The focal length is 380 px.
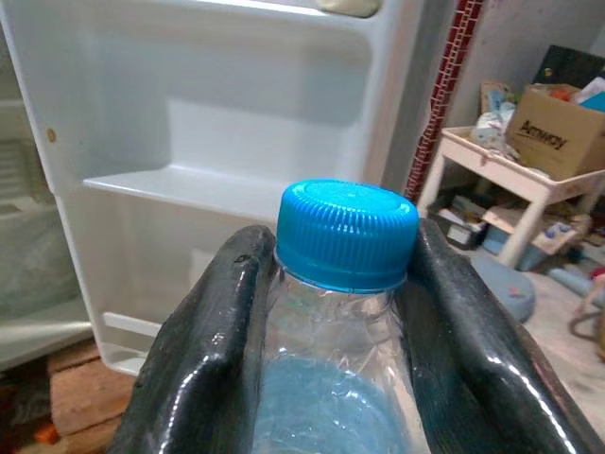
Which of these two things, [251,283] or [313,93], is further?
[313,93]

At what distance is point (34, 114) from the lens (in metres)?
0.395

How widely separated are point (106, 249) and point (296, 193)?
0.527 m

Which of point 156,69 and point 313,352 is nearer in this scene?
point 313,352

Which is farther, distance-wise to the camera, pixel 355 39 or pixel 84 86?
pixel 84 86

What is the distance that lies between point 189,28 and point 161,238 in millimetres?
292

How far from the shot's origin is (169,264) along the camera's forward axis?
0.587m

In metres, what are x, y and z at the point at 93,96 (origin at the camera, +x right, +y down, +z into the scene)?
(-0.244, -0.148, 0.449)

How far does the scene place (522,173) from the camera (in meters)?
1.271

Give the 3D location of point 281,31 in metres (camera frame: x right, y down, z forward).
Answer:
(-0.019, -0.183, 0.366)

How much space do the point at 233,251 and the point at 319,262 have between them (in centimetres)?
1.8

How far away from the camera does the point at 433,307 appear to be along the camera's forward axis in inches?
2.81

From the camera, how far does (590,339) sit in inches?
47.07

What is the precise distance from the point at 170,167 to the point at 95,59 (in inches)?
5.64

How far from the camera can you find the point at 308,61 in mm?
384

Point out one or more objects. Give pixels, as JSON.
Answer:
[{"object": "blue-capped water bottle", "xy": [347, 237]}]

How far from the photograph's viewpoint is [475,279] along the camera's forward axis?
0.071 metres

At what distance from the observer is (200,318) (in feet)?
0.204
